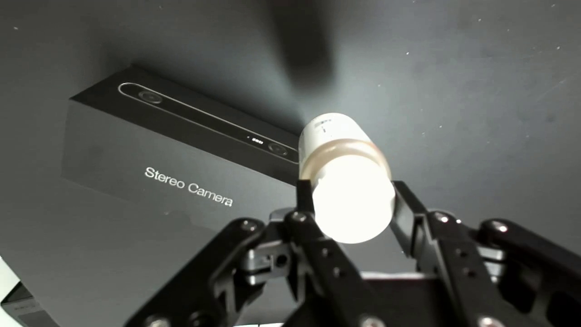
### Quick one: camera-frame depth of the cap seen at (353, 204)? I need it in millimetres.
Approximately 161 mm.

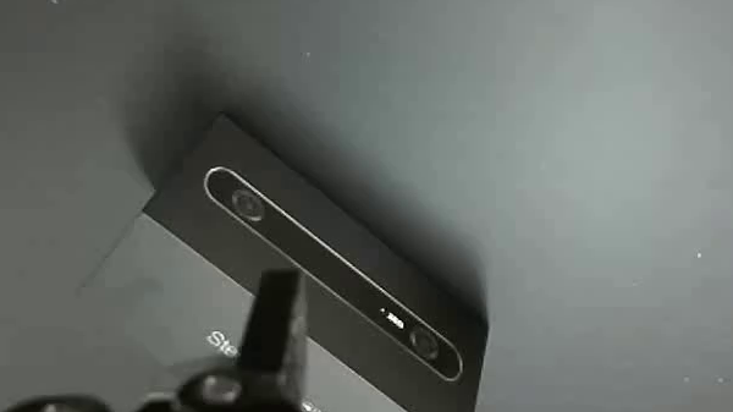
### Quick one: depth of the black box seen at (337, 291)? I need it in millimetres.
Approximately 463 mm.

